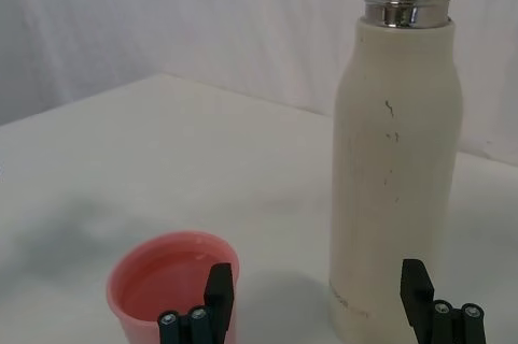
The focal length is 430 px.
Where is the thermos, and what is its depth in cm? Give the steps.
Pixel: (394, 197)
Opposite edges: (332, 157), (453, 165)
Size in the image = sqrt((453 - 332)^2 + (165 - 157)^2) = 121 px
True size: about 6.0 cm
Distance from the camera = focal length * true size / size in the image = 430 * 6.0 / 121 = 21.3 cm
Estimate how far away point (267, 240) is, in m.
0.39
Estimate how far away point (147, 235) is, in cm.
39.4
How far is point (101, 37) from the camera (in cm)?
86.4
